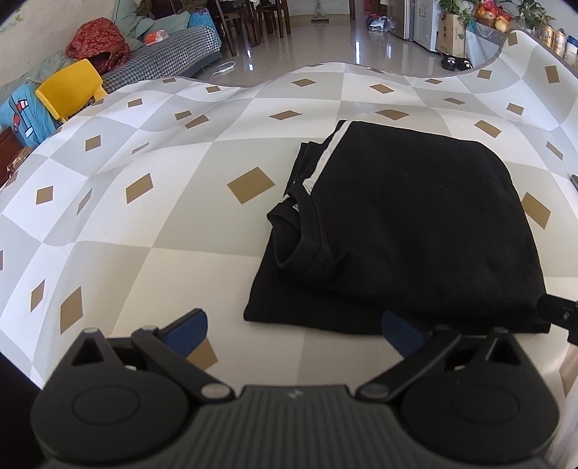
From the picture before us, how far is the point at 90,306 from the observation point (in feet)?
0.709

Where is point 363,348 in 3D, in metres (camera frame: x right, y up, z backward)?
(0.047, -0.068, -0.171)

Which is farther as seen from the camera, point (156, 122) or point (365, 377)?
point (156, 122)

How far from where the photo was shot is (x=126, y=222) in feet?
0.933

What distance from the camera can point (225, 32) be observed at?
1.622 m

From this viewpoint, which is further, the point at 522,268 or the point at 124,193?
the point at 124,193

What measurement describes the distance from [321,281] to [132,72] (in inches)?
51.44

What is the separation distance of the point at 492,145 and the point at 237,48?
242.5cm

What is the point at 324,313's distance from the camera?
183 mm

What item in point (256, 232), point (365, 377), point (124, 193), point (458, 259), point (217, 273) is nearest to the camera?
point (365, 377)

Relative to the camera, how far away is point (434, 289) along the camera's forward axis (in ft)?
0.553

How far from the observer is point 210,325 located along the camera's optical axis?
7.68 inches

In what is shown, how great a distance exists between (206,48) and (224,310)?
205.1cm

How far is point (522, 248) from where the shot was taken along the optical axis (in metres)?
0.177

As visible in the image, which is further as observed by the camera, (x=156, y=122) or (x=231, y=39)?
(x=231, y=39)

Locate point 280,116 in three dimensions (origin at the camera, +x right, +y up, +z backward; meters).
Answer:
(-0.023, 0.215, -0.402)

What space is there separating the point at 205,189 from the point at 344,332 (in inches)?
8.81

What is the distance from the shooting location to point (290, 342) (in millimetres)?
180

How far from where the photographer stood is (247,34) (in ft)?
6.176

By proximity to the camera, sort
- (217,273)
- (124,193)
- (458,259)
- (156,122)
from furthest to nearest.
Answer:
(156,122) → (124,193) → (217,273) → (458,259)

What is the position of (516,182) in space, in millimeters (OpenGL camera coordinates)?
(288, 87, -254)

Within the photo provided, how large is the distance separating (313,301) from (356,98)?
44.0 cm

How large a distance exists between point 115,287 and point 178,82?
78.6 cm
